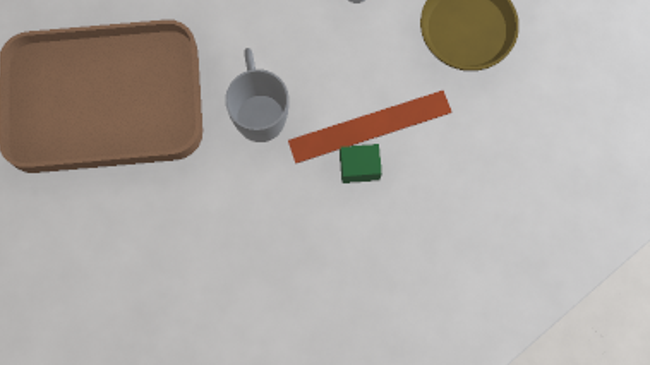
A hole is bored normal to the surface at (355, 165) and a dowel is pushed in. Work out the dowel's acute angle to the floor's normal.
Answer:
about 2°
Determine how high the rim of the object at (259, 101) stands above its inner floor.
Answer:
about 8 cm
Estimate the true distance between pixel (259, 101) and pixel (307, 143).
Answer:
about 8 cm
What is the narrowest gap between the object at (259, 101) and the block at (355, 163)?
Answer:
about 7 cm
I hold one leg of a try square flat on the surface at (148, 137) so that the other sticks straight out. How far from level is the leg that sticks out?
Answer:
about 90°
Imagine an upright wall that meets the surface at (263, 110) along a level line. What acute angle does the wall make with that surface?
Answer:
about 90°
